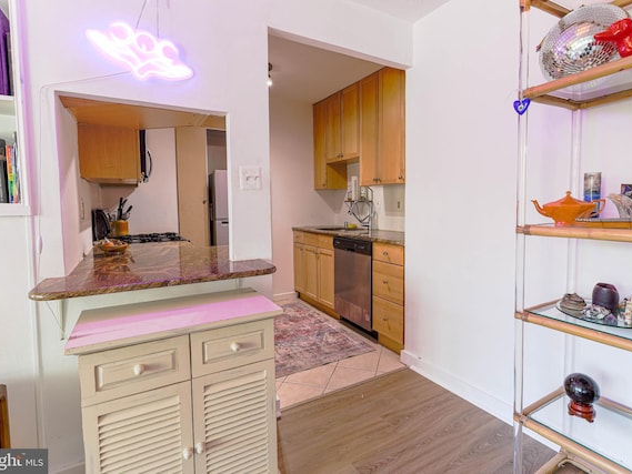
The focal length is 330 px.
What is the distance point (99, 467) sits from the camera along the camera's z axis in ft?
3.63

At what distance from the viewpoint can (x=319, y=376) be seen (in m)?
2.42

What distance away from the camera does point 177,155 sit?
8.74 feet

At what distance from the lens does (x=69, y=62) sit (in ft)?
4.56

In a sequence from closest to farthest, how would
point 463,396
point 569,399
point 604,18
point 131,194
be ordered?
point 604,18 < point 569,399 < point 463,396 < point 131,194

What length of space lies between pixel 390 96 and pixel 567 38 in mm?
1819

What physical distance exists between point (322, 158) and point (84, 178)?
2.71m

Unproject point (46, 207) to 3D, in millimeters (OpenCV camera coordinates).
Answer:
(-1097, -122, 1369)

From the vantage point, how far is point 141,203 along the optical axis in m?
2.53

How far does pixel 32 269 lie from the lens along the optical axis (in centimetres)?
136

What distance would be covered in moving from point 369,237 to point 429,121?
1.15 meters

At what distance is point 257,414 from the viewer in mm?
1357

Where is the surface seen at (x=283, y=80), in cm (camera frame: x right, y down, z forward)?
(-34, -166, 348)

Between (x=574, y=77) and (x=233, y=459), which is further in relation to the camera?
(x=233, y=459)

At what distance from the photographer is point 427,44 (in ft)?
7.44

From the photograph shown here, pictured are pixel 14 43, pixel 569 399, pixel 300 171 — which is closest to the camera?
pixel 14 43

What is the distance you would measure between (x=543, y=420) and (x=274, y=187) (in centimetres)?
343

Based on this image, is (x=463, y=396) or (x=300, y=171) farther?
(x=300, y=171)

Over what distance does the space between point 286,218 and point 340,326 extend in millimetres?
1622

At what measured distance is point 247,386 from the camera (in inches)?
52.4

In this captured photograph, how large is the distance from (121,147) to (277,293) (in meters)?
2.59

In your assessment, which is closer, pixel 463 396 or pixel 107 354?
pixel 107 354

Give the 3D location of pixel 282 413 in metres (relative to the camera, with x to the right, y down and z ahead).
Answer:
(-0.20, 1.08, 2.01)
